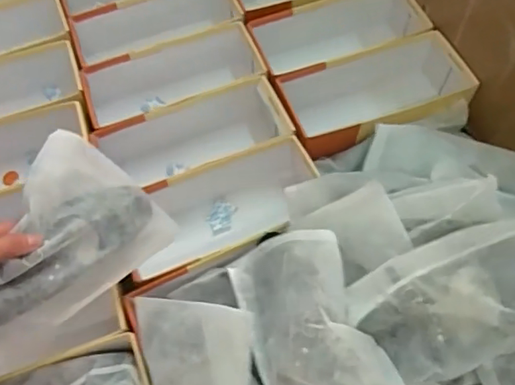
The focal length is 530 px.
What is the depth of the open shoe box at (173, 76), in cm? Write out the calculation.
Edge pixels: (87, 101), (254, 45)
Physical size ≈ 29.3 cm
Size in the image = √((254 - 87)² + (101 - 45)²) = 176 px
Distance = focal length × physical size / size in the image = 530 × 29.3 / 176 = 88.2 cm
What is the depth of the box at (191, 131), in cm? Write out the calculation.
Edge pixels: (112, 160), (280, 103)
Physical size ≈ 27.9 cm
Size in the image = √((280 - 112)² + (160 - 103)²) = 177 px
Distance = focal length × physical size / size in the image = 530 × 27.9 / 177 = 83.5 cm
